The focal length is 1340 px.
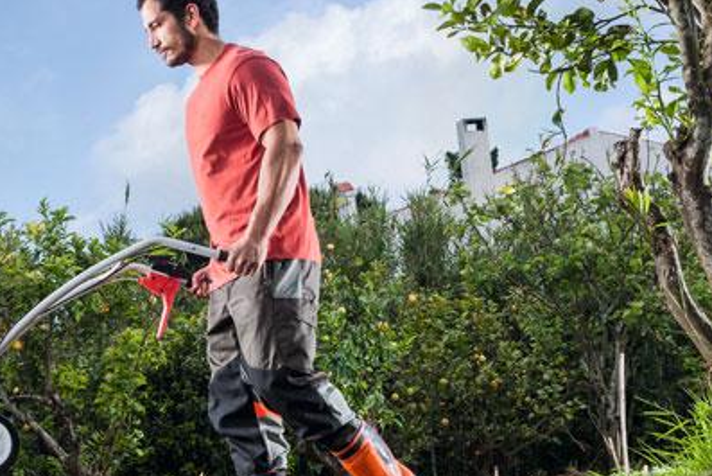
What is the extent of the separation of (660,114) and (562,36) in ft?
1.76

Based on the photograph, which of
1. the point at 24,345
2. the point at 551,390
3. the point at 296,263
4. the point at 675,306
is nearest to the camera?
the point at 296,263

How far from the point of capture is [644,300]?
888 centimetres

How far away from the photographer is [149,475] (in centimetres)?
828

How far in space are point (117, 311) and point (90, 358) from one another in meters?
0.31

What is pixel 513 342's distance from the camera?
9309mm

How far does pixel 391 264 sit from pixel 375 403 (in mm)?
3538

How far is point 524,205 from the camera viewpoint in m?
9.50

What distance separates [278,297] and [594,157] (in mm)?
11657

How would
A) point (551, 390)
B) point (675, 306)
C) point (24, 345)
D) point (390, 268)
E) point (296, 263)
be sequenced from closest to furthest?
point (296, 263)
point (675, 306)
point (24, 345)
point (551, 390)
point (390, 268)

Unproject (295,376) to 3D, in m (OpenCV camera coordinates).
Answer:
(-0.20, 0.45, 4.36)

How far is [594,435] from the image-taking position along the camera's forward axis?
9912 mm

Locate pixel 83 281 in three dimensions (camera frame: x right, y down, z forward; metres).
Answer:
(-1.05, 0.17, 5.12)

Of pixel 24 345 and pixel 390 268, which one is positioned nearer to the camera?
pixel 24 345

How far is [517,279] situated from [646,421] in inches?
56.8

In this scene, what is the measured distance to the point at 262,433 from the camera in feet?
15.0

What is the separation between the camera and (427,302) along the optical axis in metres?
9.07

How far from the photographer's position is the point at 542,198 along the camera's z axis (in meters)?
9.49

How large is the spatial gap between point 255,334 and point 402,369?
14.2 feet

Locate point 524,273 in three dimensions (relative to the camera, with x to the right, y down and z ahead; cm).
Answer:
(117, 26, 948)

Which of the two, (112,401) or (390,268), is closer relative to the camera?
(112,401)

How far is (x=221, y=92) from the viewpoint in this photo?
14.5 ft

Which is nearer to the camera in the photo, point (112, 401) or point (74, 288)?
point (74, 288)
